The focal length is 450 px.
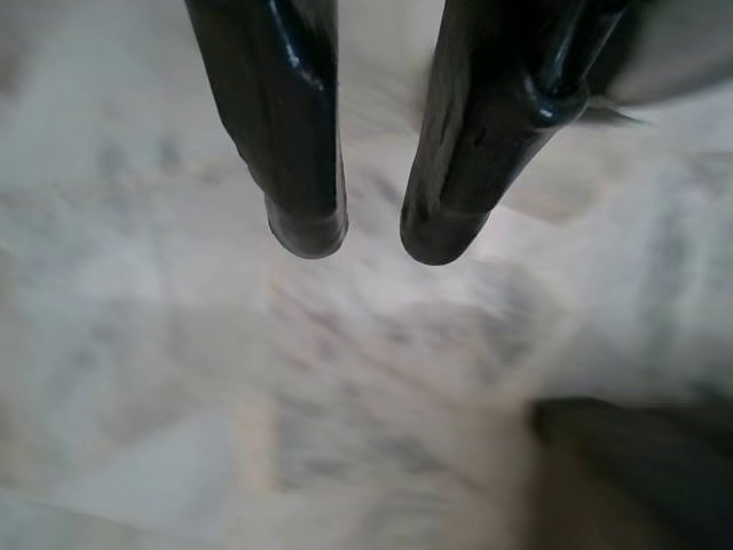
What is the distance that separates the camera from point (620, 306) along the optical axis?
0.804 m

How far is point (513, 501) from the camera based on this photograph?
82.4 cm

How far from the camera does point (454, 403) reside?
76.2 cm

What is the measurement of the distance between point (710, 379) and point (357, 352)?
2.382ft

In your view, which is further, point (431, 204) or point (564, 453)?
point (564, 453)

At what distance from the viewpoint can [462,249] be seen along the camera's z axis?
0.307 feet

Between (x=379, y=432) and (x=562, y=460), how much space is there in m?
0.280

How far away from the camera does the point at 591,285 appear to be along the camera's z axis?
0.782m

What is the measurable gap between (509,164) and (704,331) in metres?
1.027

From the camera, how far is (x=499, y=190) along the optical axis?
68 mm

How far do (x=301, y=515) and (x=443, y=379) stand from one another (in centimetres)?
32.4

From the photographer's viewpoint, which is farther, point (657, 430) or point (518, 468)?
point (518, 468)

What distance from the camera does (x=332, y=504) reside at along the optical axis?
75.2 cm

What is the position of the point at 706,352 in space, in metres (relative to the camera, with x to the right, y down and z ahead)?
(0.653, 0.151, 0.879)

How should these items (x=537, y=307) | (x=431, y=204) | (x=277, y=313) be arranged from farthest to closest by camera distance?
1. (x=537, y=307)
2. (x=277, y=313)
3. (x=431, y=204)

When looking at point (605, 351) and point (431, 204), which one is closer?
point (431, 204)

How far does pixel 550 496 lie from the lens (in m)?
0.714

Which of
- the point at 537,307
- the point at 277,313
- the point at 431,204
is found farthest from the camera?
the point at 537,307

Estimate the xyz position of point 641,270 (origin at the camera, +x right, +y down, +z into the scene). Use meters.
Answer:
(0.483, -0.007, 0.804)

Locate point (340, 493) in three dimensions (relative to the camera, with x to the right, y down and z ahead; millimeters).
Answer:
(-50, 362, 750)

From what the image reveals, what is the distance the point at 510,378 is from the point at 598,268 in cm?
24.4

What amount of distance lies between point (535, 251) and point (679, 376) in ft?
1.377

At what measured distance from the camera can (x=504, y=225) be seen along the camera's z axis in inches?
28.50
